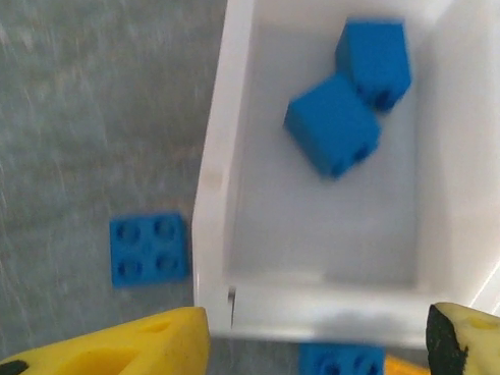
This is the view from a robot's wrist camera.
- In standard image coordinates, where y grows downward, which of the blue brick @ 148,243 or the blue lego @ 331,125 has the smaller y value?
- The blue lego.
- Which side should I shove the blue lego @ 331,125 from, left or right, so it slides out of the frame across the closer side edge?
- Left.
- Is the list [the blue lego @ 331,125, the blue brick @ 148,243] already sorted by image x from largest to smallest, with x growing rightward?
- Yes.
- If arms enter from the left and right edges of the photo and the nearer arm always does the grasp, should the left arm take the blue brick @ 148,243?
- Yes.
